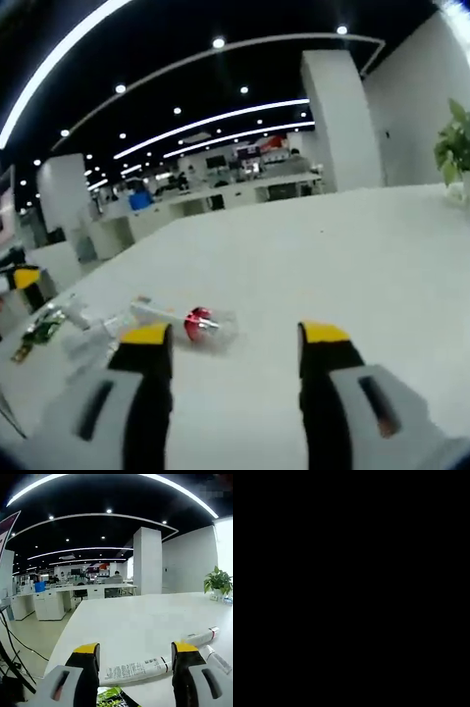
Estimate the true distance between the white tabletop near (134, 619) and the surface at (60, 577). I need it in meters.
My estimate is 5.26 m.
Which is farther from the spot the photo was taken from, the green potted plant near (218, 582) or the white tabletop near (134, 619)?
The green potted plant lies farther out.
Distance of the surface at (60, 577) from the lens in meters?
It's roughly 4.71 m from the lens.
Is the surface at (168, 595) more than 0.5 m from where the picture was taken? Yes or no?
Yes
From the viewpoint of this shot, is the surface at (62, 601) under 2 m away? Yes or no?
No
How far into the scene is the surface at (131, 673), counting from the camera in meters?
It's roughly 0.15 m from the lens.
Distance of the surface at (77, 571) from the lens in meters?
That's 4.74 m.
Distance of the surface at (103, 520) from the lens in meters?
Estimated at 2.59 m.
